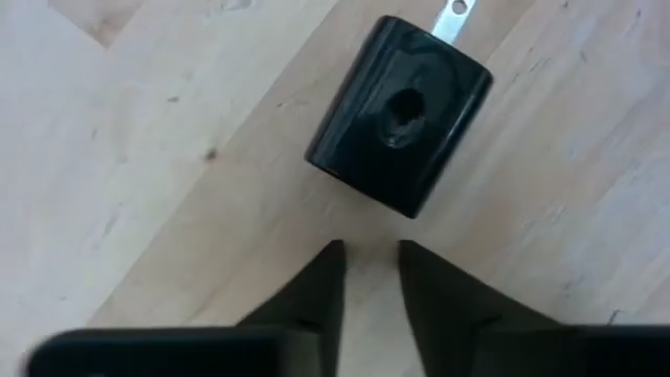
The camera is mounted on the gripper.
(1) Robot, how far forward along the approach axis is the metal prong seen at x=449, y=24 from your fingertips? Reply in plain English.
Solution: Counting only the direction the gripper points, the metal prong seen at x=449, y=24 is ahead of the jaw tips by 2.0 cm.
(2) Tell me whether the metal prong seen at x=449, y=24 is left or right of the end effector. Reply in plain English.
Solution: Relative to my fingers, the metal prong seen at x=449, y=24 is on my right.
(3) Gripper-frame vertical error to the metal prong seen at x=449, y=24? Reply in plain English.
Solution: For the arm to point straight at the metal prong seen at x=449, y=24, its up/down shift in the gripper's frame is 6.8 cm up.
